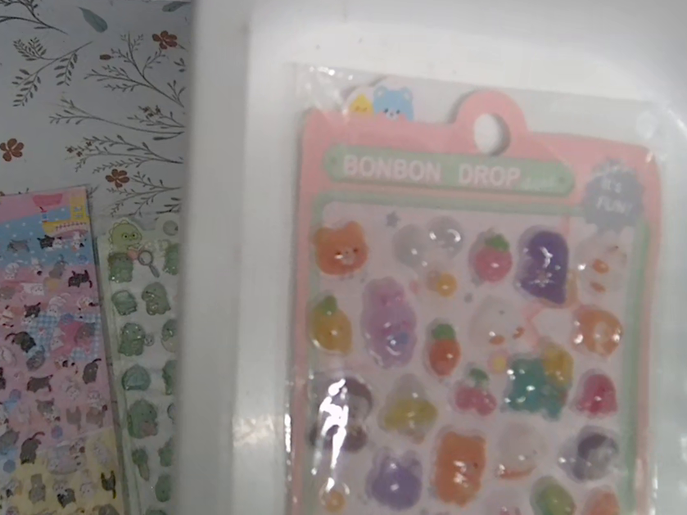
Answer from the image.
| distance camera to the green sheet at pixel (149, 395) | 11.3 in |
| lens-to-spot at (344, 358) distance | 5.1 in |
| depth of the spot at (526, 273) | 5.7 in |
